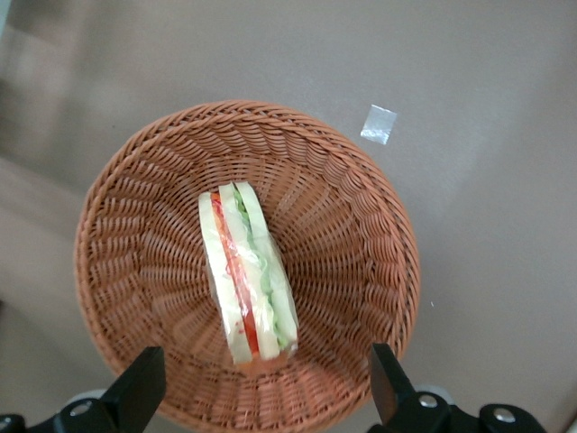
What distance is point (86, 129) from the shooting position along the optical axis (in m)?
0.344

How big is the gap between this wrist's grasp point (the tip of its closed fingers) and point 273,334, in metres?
0.066

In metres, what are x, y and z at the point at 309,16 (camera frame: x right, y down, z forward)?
(0.017, -0.183, 0.311)

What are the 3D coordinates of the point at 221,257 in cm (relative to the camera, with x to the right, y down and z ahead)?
(-5.1, 2.6, 25.4)

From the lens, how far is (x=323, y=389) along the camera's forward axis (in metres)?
0.317

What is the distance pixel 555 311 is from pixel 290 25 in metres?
0.362

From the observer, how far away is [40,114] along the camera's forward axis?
34.7cm

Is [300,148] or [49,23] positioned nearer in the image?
[300,148]

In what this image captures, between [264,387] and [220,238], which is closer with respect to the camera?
[220,238]

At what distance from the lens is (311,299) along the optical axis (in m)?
0.334

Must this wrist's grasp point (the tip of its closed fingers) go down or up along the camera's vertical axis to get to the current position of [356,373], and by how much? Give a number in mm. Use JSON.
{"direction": "down", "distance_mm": 80}

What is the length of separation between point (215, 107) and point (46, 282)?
0.900 feet

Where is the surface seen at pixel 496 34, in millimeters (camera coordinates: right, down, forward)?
(177, -161, 299)

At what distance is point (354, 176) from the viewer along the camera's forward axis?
276 mm

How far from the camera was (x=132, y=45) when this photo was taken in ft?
1.078

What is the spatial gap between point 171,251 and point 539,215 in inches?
13.57

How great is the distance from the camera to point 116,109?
33.9cm

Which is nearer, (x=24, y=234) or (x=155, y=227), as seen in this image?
(x=155, y=227)

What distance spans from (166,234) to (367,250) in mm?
192

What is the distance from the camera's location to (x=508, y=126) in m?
0.308

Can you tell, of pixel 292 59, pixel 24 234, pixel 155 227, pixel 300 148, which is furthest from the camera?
pixel 24 234

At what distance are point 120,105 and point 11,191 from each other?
151mm

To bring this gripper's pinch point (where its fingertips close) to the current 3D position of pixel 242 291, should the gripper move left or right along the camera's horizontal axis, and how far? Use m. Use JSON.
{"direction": "left", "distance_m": 0.021}

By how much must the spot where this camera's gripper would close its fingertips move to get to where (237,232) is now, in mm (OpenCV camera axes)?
(-29, -44, 102)

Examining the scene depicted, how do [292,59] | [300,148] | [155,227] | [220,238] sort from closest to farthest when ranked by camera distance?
[220,238] → [300,148] → [292,59] → [155,227]

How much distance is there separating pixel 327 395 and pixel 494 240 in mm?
209

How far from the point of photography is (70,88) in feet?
1.116
